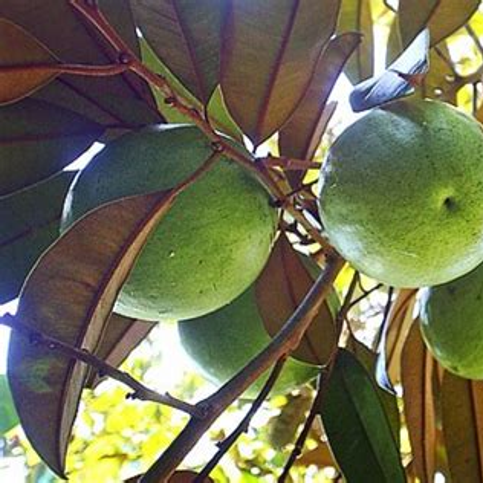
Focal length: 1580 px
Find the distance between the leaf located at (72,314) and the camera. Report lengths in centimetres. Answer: 56.6 cm
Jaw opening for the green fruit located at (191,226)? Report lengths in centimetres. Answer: 7.3 cm
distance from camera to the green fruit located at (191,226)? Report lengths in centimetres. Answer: 58.5 cm
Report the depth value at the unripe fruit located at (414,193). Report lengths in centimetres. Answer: 56.1 cm
